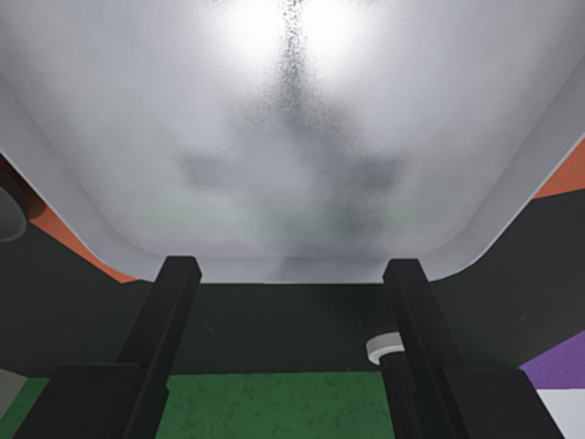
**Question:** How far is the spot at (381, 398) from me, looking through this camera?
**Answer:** I'd say 48.0 centimeters.

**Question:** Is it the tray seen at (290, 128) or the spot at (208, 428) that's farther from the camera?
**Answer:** I'd go with the spot at (208, 428).

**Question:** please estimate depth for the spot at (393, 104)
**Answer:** I'd say 14.1 centimeters.

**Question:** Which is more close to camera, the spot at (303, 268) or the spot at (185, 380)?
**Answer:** The spot at (303, 268) sits closer.

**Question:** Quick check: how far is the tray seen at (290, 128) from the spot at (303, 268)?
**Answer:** That's roughly 12.9 centimeters.

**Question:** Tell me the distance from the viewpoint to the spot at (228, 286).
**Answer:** I'd estimate 28.6 centimeters.

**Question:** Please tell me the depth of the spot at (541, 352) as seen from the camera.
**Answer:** 43.2 centimeters from the camera.

